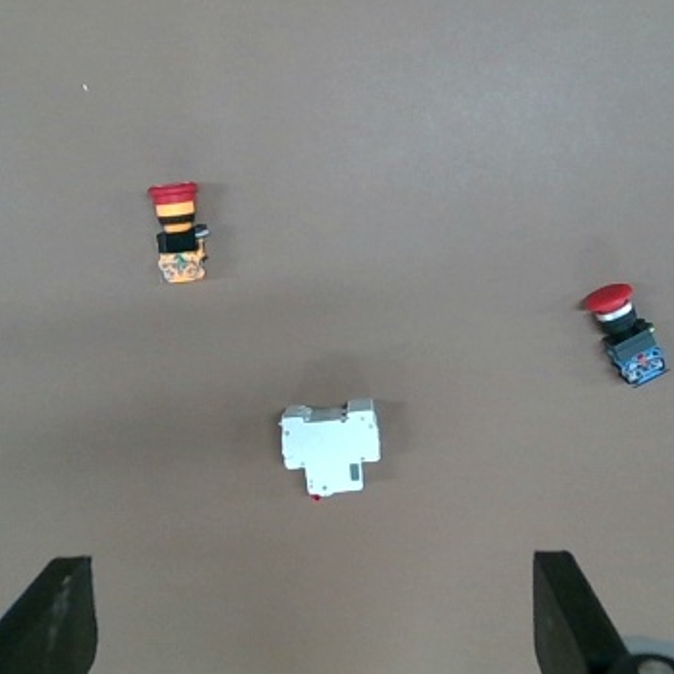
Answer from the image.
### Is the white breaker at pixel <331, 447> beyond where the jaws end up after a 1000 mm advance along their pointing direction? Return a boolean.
false

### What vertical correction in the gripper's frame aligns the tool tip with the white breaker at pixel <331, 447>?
down 111 mm

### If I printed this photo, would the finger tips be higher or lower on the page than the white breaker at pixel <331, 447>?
lower

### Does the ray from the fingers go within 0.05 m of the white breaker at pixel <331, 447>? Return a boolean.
false

